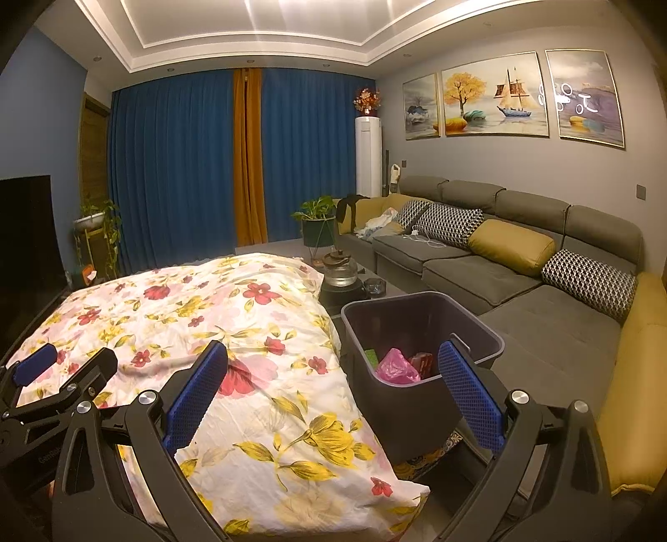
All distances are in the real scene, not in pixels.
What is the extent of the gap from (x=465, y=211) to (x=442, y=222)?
0.732 ft

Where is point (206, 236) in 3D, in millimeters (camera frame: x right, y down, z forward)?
(-1569, -441, 2924)

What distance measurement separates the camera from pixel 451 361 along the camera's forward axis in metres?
0.098

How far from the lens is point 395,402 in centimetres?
29.4

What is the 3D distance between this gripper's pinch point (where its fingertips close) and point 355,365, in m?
0.274

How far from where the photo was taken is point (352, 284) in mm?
1035

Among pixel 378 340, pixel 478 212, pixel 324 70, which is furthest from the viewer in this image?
pixel 324 70

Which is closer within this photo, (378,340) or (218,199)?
(378,340)

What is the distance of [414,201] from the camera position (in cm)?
245.9

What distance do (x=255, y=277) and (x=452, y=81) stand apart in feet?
9.319

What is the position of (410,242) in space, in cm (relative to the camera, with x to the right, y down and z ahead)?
(62.3, -23.2, 198.3)

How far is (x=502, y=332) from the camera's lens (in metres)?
0.800

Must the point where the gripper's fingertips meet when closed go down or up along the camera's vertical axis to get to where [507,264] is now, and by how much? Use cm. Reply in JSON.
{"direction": "up", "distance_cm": 8.9}

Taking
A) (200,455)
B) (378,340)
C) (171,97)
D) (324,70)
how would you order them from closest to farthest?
(200,455) → (378,340) → (171,97) → (324,70)

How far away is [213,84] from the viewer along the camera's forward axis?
2.313m

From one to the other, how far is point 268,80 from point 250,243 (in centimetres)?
219.2

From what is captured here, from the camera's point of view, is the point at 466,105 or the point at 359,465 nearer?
the point at 359,465

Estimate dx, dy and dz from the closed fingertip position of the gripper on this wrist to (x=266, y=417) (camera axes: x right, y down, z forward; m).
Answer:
(-0.069, 0.115, 0.101)

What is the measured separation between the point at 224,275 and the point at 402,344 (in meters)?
0.417

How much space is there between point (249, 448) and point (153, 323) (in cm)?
30.7

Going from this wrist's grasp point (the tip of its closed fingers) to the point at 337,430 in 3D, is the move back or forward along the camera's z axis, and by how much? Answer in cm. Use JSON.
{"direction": "forward", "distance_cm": 11.2}

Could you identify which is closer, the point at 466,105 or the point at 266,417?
the point at 266,417

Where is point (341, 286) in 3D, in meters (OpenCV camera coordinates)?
(0.034, 0.056, 1.021)

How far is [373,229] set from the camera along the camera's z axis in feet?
8.254

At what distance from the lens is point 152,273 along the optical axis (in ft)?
1.891

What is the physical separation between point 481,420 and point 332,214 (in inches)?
58.75

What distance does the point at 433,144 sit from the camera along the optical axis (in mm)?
2490
